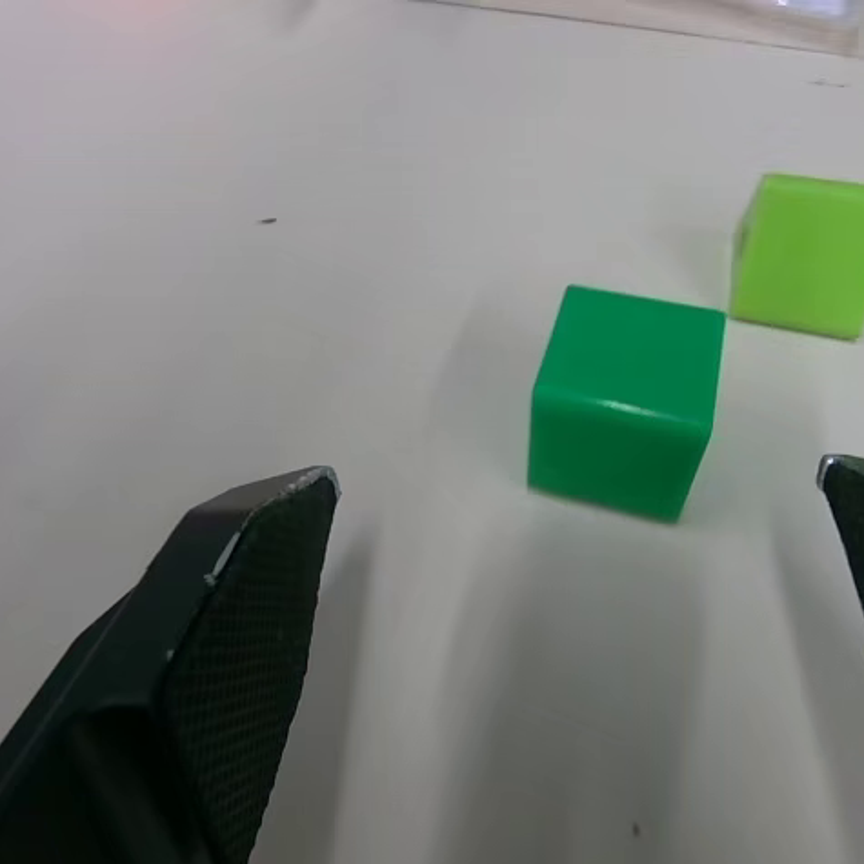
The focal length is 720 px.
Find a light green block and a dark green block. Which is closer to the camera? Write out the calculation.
Light green block: at (817, 251), depth ≈ 15.3 cm
Dark green block: at (628, 402), depth ≈ 11.3 cm
Compare the depths: 11.3 < 15.3
Closer to the camera: dark green block
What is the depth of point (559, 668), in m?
0.114
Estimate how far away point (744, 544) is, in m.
0.129
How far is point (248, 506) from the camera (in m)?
0.077
